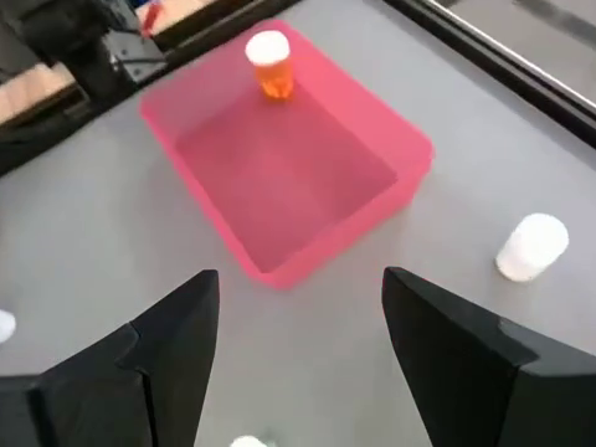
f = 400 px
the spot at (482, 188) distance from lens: 377 millimeters
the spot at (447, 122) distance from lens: 416 millimeters
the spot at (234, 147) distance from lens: 445 millimeters
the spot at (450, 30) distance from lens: 453 millimeters
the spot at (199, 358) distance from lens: 85 millimeters
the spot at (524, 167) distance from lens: 380 millimeters
